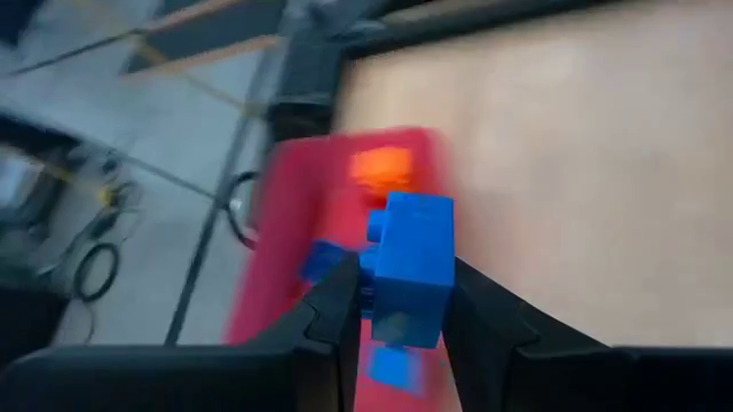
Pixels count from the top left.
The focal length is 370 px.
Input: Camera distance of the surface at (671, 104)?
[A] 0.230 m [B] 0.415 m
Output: A
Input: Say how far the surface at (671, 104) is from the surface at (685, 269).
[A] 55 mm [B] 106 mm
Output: B
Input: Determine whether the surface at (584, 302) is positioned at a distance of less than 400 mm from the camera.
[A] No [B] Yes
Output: B
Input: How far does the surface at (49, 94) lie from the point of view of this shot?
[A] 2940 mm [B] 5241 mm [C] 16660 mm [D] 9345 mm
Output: A
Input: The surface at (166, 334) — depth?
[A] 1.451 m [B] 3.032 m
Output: A
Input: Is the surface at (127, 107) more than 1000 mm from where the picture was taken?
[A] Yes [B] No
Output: A
